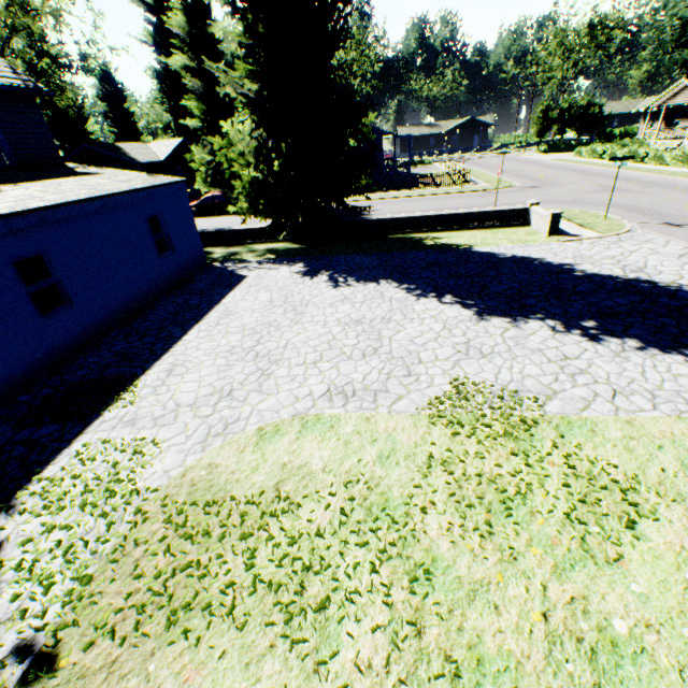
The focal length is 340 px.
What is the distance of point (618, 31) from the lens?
2330 inches

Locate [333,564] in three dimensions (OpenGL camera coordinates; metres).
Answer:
(-0.12, -2.49, -3.88)

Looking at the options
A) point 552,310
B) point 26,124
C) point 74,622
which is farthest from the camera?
point 26,124

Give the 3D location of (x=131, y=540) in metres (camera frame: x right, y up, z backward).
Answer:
(-2.69, -2.49, -4.36)

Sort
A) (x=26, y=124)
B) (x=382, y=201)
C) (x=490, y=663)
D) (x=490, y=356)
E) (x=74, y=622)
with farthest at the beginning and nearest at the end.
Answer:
(x=382, y=201) > (x=26, y=124) > (x=490, y=356) > (x=74, y=622) > (x=490, y=663)

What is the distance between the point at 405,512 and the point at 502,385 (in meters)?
3.25

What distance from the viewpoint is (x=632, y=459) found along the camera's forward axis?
4703mm

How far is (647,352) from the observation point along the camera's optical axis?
678 cm

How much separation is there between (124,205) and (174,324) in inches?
175

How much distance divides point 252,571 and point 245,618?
427 millimetres

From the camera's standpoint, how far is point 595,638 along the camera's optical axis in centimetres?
312

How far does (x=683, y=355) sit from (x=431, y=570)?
662cm

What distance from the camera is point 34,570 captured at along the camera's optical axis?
4141mm

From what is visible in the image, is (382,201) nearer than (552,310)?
No

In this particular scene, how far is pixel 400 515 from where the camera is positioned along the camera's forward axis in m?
4.27

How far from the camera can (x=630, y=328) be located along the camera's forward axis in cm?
759

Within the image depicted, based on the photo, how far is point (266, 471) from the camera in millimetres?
5109

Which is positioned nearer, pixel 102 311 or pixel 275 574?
pixel 275 574

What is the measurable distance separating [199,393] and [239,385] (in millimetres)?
790

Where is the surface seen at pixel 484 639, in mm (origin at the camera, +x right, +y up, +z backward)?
(1301, -2738, -3191)

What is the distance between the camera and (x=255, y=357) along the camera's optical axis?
26.2 ft

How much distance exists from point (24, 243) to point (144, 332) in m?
3.21

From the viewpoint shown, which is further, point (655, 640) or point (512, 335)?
point (512, 335)
